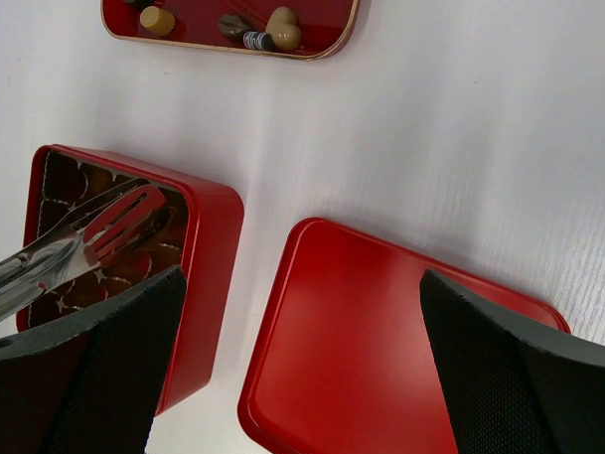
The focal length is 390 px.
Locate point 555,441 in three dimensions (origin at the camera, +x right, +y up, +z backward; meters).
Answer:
(0.046, -0.039, -0.069)

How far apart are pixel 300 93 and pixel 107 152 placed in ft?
0.609

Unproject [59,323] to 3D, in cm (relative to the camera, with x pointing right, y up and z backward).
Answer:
(-5.7, -2.3, -9.1)

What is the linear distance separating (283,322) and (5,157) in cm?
39.6

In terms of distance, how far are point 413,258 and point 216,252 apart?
0.464 ft

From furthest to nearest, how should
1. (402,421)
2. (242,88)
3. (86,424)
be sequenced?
(242,88) > (402,421) > (86,424)

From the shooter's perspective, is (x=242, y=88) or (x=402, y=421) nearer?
(x=402, y=421)

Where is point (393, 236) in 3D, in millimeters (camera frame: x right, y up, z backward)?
(61, -7, -259)

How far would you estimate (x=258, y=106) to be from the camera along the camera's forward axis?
0.300 metres

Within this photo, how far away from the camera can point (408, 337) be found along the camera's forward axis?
0.256m

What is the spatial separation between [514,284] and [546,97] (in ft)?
0.358

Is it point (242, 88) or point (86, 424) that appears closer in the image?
point (86, 424)

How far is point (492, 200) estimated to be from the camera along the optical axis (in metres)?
0.232

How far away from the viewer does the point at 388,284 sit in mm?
260

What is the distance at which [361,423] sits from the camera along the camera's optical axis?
27.4 centimetres

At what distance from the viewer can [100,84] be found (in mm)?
376

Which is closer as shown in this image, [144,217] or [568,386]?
[568,386]

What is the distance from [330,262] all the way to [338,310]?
3.5 centimetres

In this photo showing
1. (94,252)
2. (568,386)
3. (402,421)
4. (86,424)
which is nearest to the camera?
(568,386)

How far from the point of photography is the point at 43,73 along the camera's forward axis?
413 millimetres

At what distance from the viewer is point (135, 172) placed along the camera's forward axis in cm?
28.3

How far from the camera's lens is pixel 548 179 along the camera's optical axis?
0.218 metres

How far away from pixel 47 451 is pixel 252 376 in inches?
9.71
